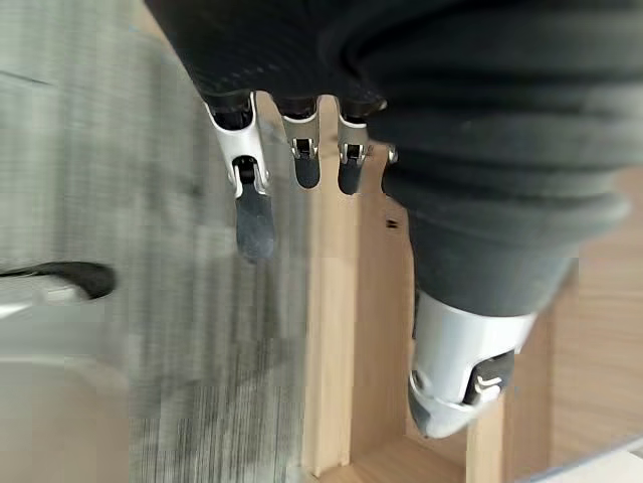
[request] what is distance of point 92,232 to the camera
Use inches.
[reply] 21.5
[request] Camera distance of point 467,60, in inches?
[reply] 1.7
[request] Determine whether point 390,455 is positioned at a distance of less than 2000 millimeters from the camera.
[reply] yep
